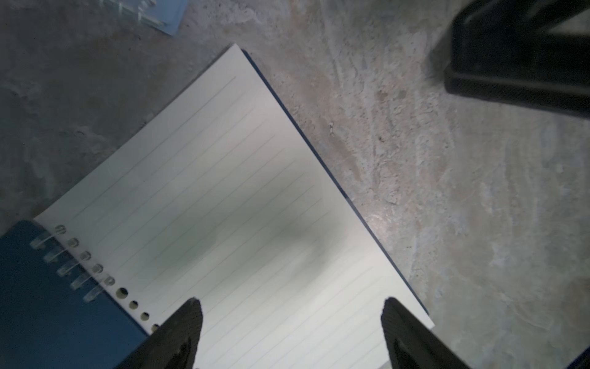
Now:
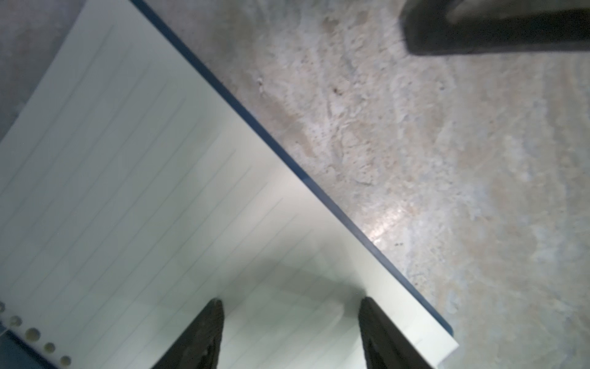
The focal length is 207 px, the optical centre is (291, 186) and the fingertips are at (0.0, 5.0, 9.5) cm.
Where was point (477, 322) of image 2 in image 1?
[452, 305]
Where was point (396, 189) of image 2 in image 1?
[411, 209]
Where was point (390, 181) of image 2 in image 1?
[408, 203]
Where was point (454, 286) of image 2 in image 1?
[440, 279]
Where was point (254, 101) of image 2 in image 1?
[325, 137]
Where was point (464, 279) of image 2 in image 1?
[447, 274]
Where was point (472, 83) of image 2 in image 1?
[464, 146]
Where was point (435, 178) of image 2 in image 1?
[436, 204]
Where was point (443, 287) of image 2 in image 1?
[434, 279]
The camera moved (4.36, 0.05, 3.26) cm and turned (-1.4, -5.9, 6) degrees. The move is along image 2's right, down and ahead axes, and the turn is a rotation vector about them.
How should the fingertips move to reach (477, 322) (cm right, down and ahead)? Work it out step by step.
Same point in image 1: (452, 305)
Lens distortion: small
Without the rotation = (452, 305) rotated by (1.4, 5.9, -6) degrees = (500, 289)
Shift in y = 289 − 322 = -33 px
Pixels from centre = 289 − 186 = 103 px
Depth = (focal length × move down − pixels from centre × move ahead) ÷ shift = (207 × 0.05 − 103 × 3.26) ÷ (-33) = (10.35 − 335.78) ÷ (-33) = -325.43 ÷ (-33) = 9.9 cm
Right of the camera ≈ 8.9 cm
Down from the camera ≈ 6.1 cm
From the fingertips = (right, down, depth) − fingertips = (8.9, 6.1, 9.9) − (0.0, 5.0, 9.5) = (8.9, 1.1, 0.4) cm
Would closing now pinch that exact spot? no
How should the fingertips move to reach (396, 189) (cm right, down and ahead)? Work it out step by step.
Same point in image 1: (411, 209)
Lens distortion: small
Without the rotation = (411, 209) rotated by (1.4, 5.9, -6) degrees = (443, 191)
Shift in x = 443 − 396 = 47 px
Pixels from centre = 443 − 291 = 152 px
Depth = (focal length × move right − pixels from centre × move ahead) ÷ shift = (207 × 4.36 − 152 × 3.26) ÷ 47 = (902.52 − 495.52) ÷ 47 = 407 ÷ 47 = 8.7 cm
Right of the camera = (x − centre x) × depth ÷ focal length = (396 − 291) × 8.7 ÷ 207 = 4.4 cm
Down from the camera = (y − centre y) × depth ÷ focal length = (189 − 186) × 8.7 ÷ 207 = 0.1 cm
From the fingertips = (right, down, depth) − fingertips = (4.4, 0.1, 8.7) − (0.0, 5.0, 9.5) = (4.4, -4.9, -0.8) cm
Would closing now pinch that exact spot? no
